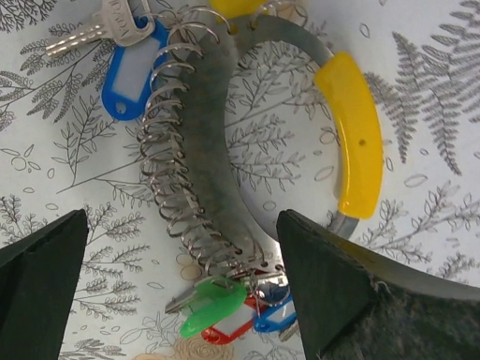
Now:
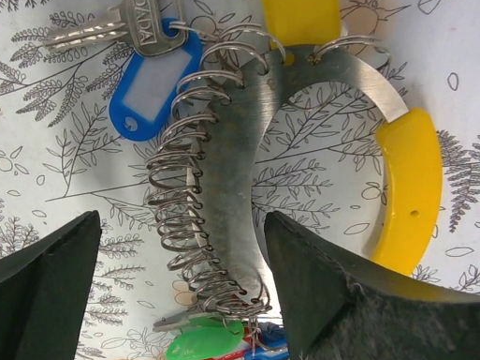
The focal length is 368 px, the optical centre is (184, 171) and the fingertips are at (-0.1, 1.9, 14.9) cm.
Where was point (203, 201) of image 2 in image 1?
[188, 164]
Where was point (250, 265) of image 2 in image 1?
[240, 223]
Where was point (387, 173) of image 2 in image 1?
[335, 116]
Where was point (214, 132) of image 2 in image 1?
[187, 100]
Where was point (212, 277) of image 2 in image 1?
[208, 239]
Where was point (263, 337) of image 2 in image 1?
[266, 300]
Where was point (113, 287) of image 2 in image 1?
[124, 272]
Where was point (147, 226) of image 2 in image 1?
[146, 202]
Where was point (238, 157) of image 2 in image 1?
[210, 119]
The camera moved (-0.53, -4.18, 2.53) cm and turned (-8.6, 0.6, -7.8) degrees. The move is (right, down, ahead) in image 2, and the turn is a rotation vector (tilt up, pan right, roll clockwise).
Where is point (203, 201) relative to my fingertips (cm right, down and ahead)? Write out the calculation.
Same point in image 1: (188, 164)
Lens distortion: small
With the camera's turn undone = (188, 164) rotated by (8.6, -0.6, 7.8) degrees = (189, 109)
Disparity in y = 109 - 201 = -92 px
Pixels from centre = 109 - 171 = -62 px
Depth = (focal length × move down - pixels from centre × move ahead) / disparity = (368 × (-4.18) - (-62) × 2.53) / (-92) = (-1538.24 - (-156.86)) / (-92) = -1381.38 / (-92) = 15.0 cm
Right of the camera = (x - centre x) × depth / focal length = (203 - 184) × 15.0 / 368 = 0.8 cm
Down from the camera = (y - centre y) × depth / focal length = (201 - 171) × 15.0 / 368 = 1.2 cm
From the fingertips = (right, down, depth) - fingertips = (0.8, 1.2, 15.0) - (-0.1, 1.9, 14.9) = (0.9, -0.7, 0.1) cm
Is that point where the fingertips would close? maybe
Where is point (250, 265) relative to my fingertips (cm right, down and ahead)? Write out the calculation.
Same point in image 1: (240, 223)
Lens distortion: small
With the camera's turn undone = (240, 223) rotated by (8.6, -0.6, 7.8) degrees = (232, 174)
Disparity in y = 174 - 265 = -91 px
Pixels from centre = 174 - 171 = 3 px
Depth = (focal length × move down - pixels from centre × move ahead) / disparity = (368 × (-4.18) - 3 × 2.53) / (-91) = (-1538.24 - 7.59) / (-91) = -1545.83 / (-91) = 17.0 cm
Right of the camera = (x - centre x) × depth / focal length = (250 - 184) × 17.0 / 368 = 3.0 cm
Down from the camera = (y - centre y) × depth / focal length = (265 - 171) × 17.0 / 368 = 4.3 cm
From the fingertips = (right, down, depth) - fingertips = (3.0, 4.3, 17.0) - (-0.1, 1.9, 14.9) = (3.1, 2.4, 2.1) cm
Is that point where the fingertips would close? no
